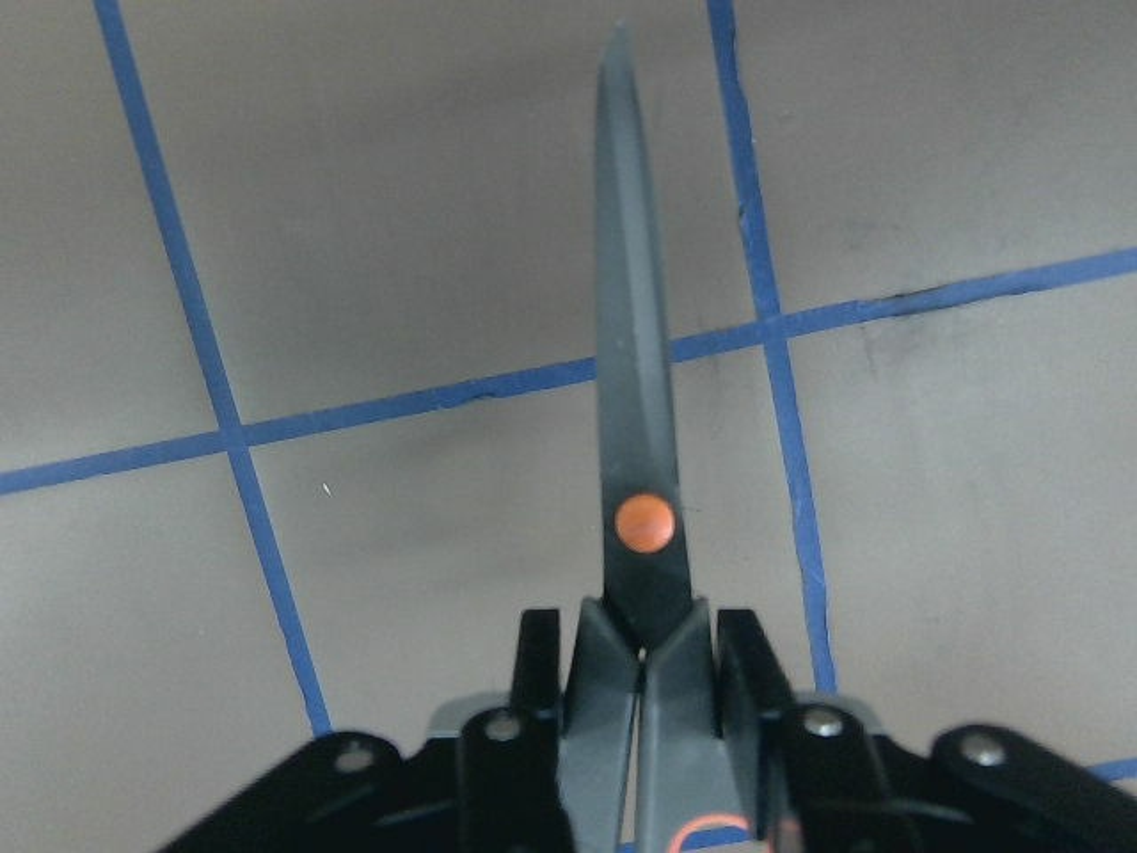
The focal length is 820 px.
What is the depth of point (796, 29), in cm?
33.3
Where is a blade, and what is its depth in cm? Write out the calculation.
Location: (645, 585)
Edge pixels: (597, 338), (665, 335)
Size in pixels = √((665 − 597)² + (338 − 335)²) = 68 px
Actual size ≈ 1.2 cm
Depth = focal length × actual size ÷ size in pixels = 820 × 1.2 ÷ 68 = 14.5 cm
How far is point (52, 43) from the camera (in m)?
0.34
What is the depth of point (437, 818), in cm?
10.5
